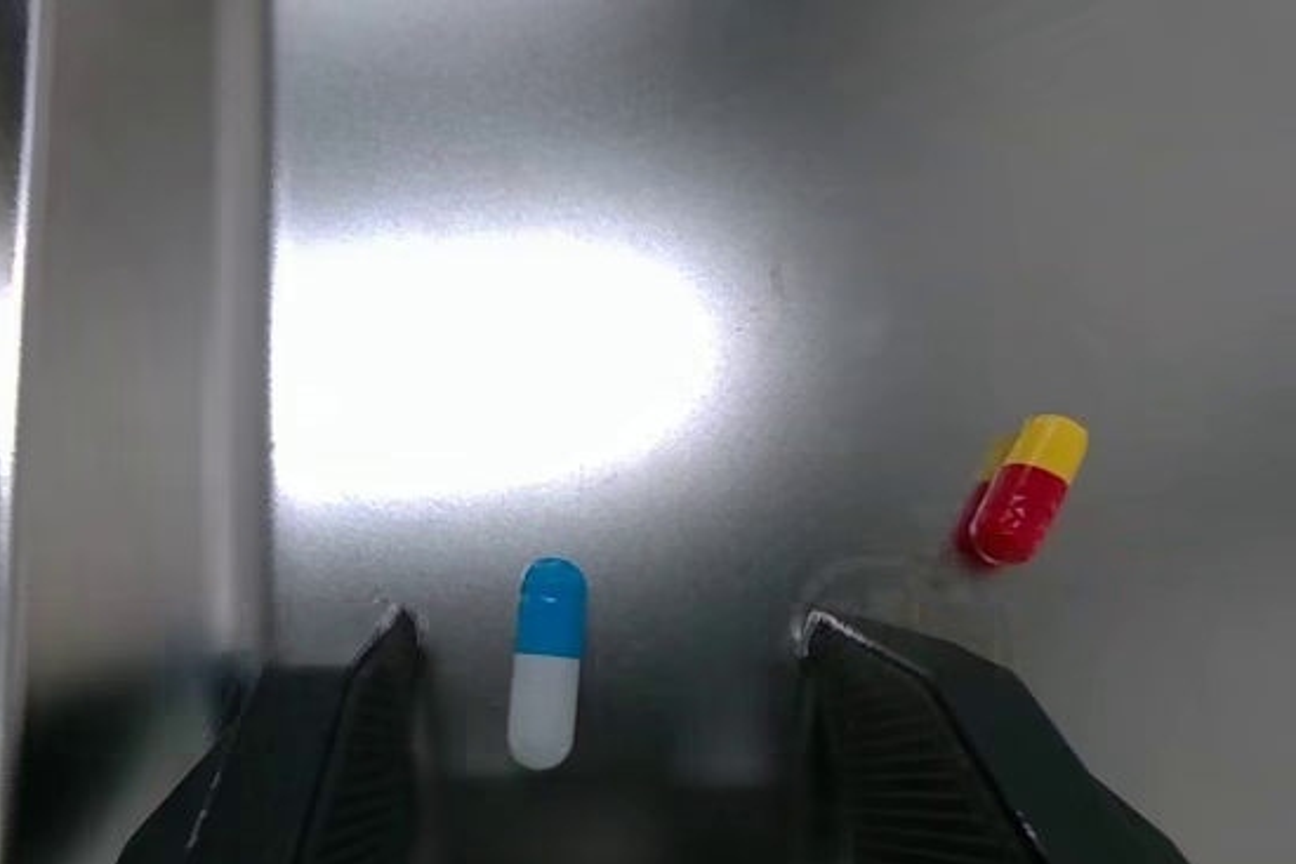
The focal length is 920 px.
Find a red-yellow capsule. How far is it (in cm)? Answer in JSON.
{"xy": [1016, 516], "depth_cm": 10.4}
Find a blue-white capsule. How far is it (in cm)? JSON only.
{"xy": [554, 589], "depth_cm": 10.5}
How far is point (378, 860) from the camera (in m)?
0.089
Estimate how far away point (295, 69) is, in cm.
11.7
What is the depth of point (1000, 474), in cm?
10.8
